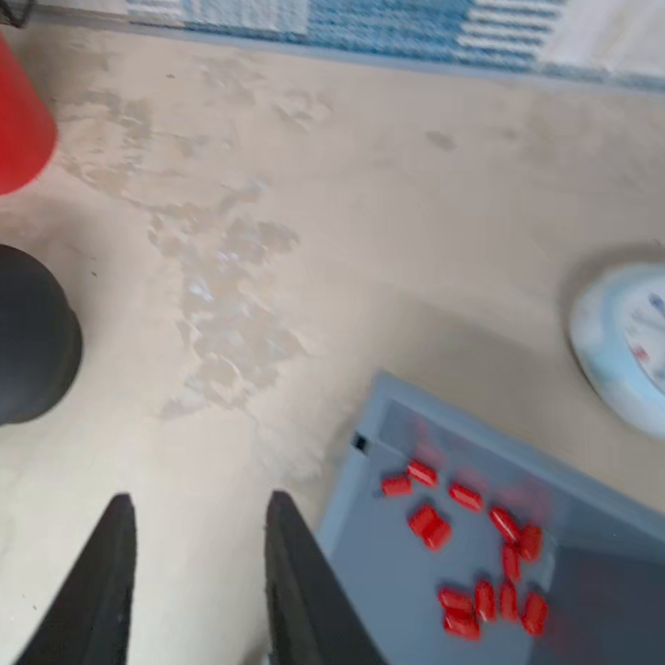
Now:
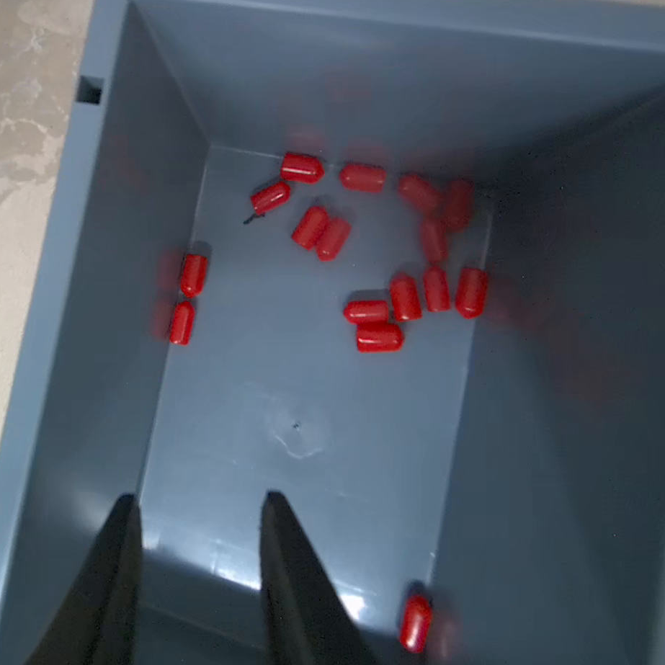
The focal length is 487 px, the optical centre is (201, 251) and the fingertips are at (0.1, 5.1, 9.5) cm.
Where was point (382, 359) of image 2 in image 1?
[462, 643]
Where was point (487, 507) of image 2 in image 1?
out of view
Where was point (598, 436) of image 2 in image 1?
out of view
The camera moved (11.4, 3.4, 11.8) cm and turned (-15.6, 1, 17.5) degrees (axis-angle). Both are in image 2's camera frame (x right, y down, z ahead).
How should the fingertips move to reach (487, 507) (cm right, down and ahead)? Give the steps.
Match in image 1: out of view, so can't triangulate
Estimated depth ≈ 17.0 cm
Right of the camera ≈ 10.0 cm
Down from the camera ≈ 8.4 cm
Offset = (right, down, depth) - fingertips = (10.0, 8.4, 17.0) - (0.1, 5.1, 9.5) = (9.9, 3.3, 7.5) cm
Between the fingers? no
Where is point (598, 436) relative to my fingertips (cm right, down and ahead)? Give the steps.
Match in image 1: out of view, so can't triangulate
Estimated depth ≈ 12.1 cm
Right of the camera ≈ 9.9 cm
Down from the camera ≈ 4.3 cm
Offset = (right, down, depth) - fingertips = (9.9, 4.3, 12.1) - (0.1, 5.1, 9.5) = (9.8, -0.8, 2.6) cm
Between the fingers? no
